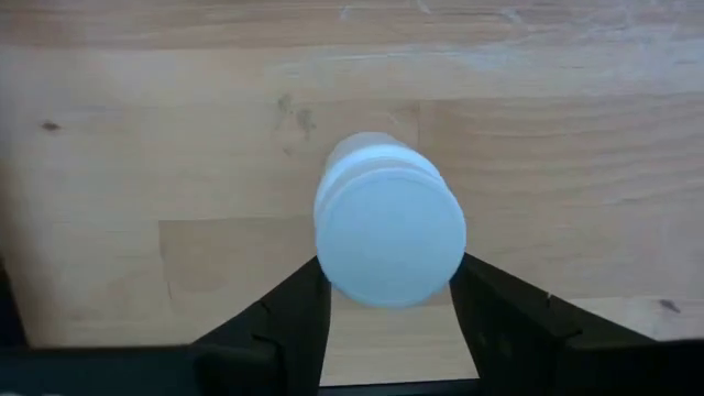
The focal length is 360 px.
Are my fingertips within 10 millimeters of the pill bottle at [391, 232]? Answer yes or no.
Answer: No.
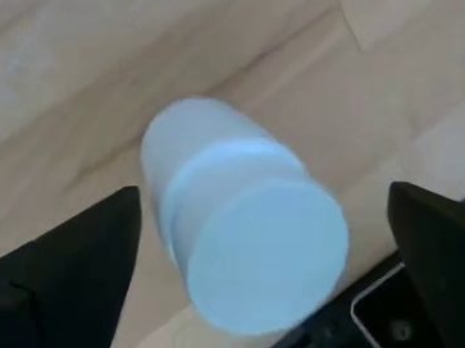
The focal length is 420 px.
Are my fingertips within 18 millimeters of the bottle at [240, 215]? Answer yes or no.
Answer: No.
